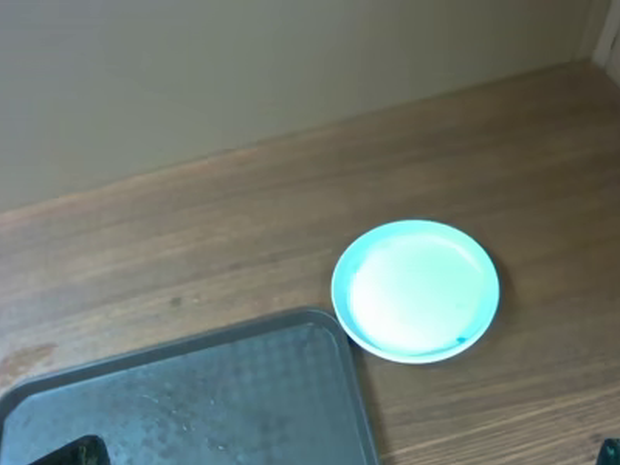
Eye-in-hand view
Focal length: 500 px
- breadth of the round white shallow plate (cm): 18.6
